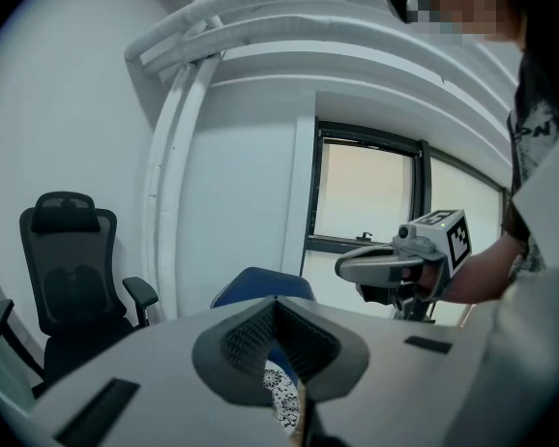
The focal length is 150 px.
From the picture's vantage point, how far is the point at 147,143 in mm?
745

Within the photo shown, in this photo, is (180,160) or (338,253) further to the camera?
(338,253)

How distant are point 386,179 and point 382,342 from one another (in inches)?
49.94

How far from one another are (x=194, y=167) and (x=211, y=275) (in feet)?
2.218

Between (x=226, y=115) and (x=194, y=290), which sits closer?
(x=226, y=115)

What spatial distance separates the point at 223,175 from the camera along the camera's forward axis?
771 mm

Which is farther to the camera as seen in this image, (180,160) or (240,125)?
(240,125)

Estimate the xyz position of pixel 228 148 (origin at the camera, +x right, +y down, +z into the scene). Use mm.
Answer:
(-290, -436, 761)

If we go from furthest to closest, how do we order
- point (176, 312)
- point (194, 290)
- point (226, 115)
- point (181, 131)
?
point (194, 290) > point (226, 115) > point (176, 312) > point (181, 131)

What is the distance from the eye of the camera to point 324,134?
0.923m

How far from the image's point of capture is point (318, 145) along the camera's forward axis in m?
0.959

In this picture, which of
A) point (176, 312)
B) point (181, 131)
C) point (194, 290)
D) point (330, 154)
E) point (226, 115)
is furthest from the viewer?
point (330, 154)

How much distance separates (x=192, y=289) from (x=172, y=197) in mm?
630

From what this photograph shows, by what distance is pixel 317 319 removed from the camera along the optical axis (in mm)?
74

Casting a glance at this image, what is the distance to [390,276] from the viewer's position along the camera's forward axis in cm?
14.9

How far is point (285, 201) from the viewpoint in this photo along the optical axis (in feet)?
2.411

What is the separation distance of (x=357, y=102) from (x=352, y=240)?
920mm

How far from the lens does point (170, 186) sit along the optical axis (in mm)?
573

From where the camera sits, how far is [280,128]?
717 mm

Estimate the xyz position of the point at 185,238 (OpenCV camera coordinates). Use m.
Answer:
(-0.598, 0.096, 0.823)

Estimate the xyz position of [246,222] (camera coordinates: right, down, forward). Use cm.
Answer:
(-17.8, -0.8, 76.7)

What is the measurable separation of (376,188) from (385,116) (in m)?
0.512

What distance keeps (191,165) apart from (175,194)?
308mm
